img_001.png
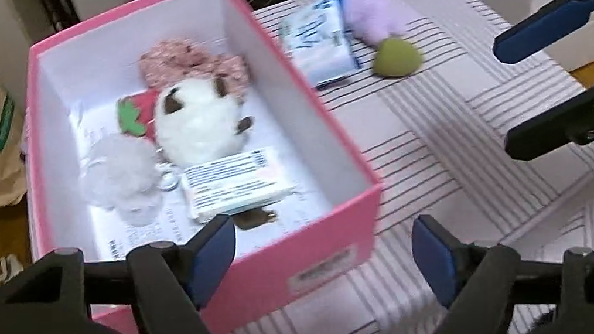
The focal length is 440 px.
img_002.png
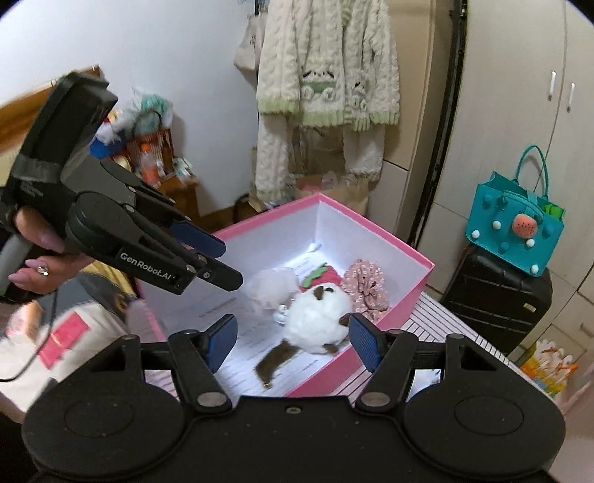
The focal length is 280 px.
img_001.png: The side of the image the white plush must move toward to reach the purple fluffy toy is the right.
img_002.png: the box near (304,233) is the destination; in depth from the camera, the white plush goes farther
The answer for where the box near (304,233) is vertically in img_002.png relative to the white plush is up.
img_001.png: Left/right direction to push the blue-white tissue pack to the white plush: left.
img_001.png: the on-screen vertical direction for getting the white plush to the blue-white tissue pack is up
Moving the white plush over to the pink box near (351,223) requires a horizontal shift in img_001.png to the right.
